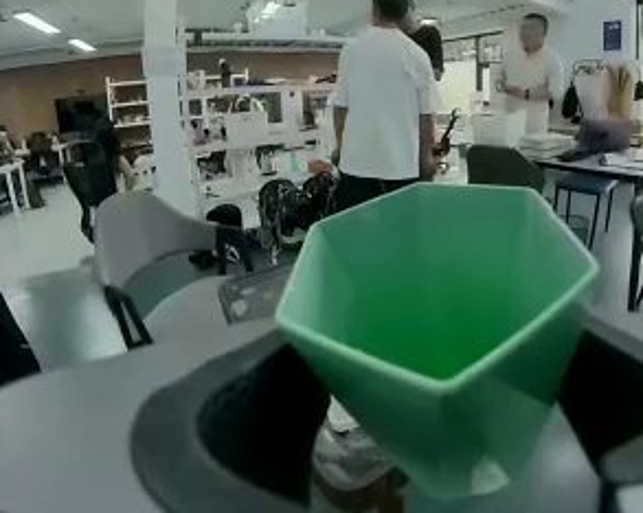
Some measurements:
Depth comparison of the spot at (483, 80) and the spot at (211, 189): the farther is the spot at (483, 80).
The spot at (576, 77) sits 10.7 feet from the camera.
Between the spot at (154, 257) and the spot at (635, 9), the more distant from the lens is the spot at (635, 9).
